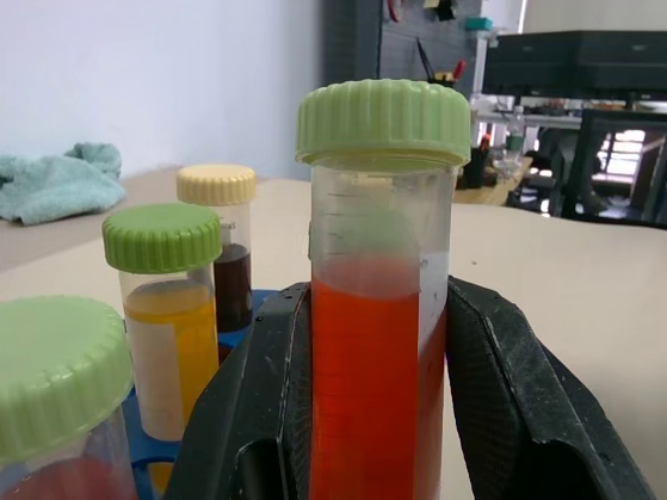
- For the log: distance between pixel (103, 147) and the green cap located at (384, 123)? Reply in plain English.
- The distance of pixel (103, 147) from the green cap located at (384, 123) is about 0.688 m.
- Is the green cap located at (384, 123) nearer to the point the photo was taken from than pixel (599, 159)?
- yes
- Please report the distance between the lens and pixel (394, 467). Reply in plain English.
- The distance from the camera to pixel (394, 467) is 0.086 m.
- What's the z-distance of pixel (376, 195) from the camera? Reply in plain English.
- The camera is separated from pixel (376, 195) by 0.081 m.
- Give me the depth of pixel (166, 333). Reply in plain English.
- Judging by eye, pixel (166, 333) is 0.141 m from the camera.
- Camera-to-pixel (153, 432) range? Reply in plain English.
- Pixel (153, 432) appears at a camera distance of 0.155 m.
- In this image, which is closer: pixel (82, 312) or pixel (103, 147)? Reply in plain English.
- Between pixel (82, 312) and pixel (103, 147), the one that comes first in depth is pixel (82, 312).
